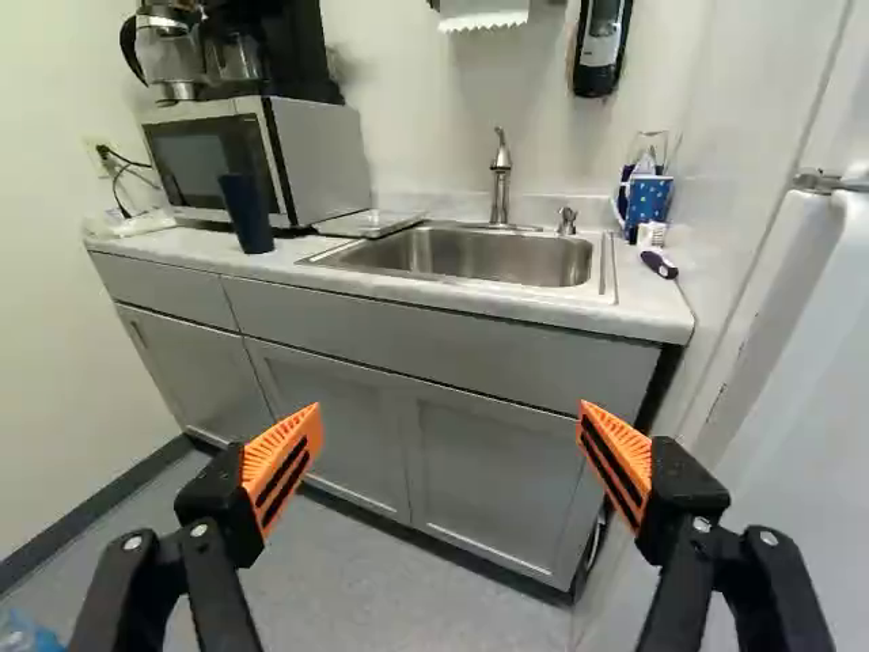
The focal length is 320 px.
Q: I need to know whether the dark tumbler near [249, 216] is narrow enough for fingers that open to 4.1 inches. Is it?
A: Yes
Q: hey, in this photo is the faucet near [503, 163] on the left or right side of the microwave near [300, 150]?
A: Right
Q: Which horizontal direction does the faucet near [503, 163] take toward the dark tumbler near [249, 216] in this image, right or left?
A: Left
